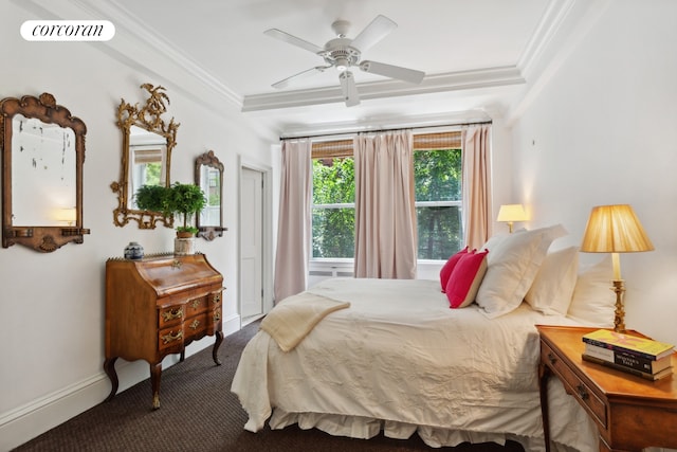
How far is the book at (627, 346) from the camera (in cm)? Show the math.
Edges: (582, 339), (673, 349)
Physical span: about 34.0 cm
Apparent span = sqrt((673 - 582)^2 + (349 - 339)^2) = 92 px
Focal length: about 330 px
Distance from the camera = focal length * physical span / apparent span = 330 * 34.0 / 92 = 122.0 cm
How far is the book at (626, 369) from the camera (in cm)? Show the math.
Edges: (582, 359), (672, 371)
Physical span: about 31.9 cm
Apparent span = sqrt((672 - 582)^2 + (371 - 359)^2) = 91 px
Distance from the camera = focal length * physical span / apparent span = 330 * 31.9 / 91 = 115.7 cm
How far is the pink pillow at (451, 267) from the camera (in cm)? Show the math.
Edges: (466, 246), (441, 292)
Physical span: about 42.4 cm
Apparent span = sqrt((466 - 441)^2 + (292 - 246)^2) = 52 px
Distance from the camera = focal length * physical span / apparent span = 330 * 42.4 / 52 = 269.1 cm
